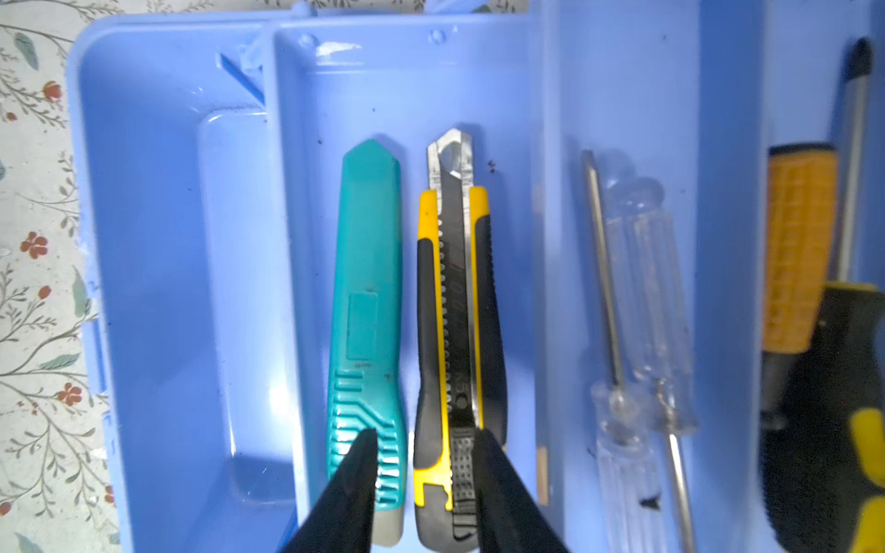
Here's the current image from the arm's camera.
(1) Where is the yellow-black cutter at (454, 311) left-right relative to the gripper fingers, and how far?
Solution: Estimate: 1.2 cm to the right.
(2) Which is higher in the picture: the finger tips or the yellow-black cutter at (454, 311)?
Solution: The yellow-black cutter at (454, 311) is higher in the picture.
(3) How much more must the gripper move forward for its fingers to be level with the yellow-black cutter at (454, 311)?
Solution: Close to 4.1 cm.
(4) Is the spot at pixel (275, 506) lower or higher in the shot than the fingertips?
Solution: The spot at pixel (275, 506) is lower in the shot.
